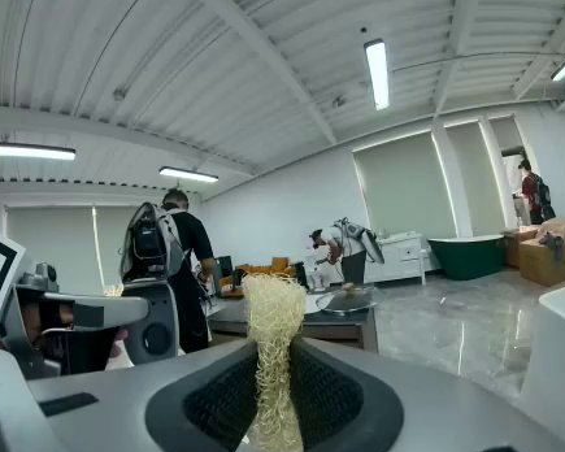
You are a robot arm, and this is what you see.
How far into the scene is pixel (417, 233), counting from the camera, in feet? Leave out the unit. 10.2
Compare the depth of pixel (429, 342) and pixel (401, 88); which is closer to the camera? pixel (429, 342)
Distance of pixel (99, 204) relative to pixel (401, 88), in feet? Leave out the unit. 18.6
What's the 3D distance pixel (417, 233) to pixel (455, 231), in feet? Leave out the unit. 2.3
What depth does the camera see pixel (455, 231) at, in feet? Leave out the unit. 9.3
